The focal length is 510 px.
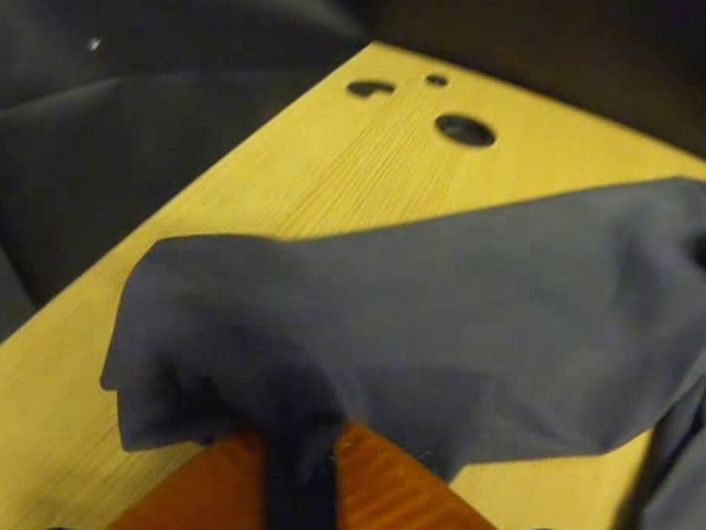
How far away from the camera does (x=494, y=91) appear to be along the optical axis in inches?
19.21

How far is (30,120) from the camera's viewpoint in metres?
0.438

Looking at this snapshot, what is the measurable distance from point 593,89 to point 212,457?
50.7 cm

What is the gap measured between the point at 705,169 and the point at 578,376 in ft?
1.238

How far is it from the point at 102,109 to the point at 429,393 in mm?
491

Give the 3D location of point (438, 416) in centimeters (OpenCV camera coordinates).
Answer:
(3.9, 7.7, 21.1)

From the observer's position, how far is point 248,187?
338 mm

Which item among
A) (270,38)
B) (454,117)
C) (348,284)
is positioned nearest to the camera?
(348,284)

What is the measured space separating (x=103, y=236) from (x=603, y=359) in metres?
0.566

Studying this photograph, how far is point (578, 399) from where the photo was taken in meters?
0.229

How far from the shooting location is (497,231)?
1.021ft

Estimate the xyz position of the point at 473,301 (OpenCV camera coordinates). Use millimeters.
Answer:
(66, 24, 268)

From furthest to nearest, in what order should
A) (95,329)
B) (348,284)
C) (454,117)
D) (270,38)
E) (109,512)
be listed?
(270,38) > (454,117) > (348,284) > (95,329) > (109,512)

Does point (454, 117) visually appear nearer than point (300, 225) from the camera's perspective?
No

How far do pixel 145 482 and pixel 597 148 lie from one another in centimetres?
46.8

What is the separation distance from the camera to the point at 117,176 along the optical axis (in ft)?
1.796

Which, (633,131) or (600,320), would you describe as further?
(633,131)

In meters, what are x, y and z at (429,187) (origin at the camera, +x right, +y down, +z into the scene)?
(0.057, -0.063, 0.360)

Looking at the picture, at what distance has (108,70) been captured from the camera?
1.526ft

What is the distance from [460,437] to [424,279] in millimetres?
104

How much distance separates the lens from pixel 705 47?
1.080ft

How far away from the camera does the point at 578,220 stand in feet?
1.077

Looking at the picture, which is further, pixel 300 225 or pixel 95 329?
pixel 300 225
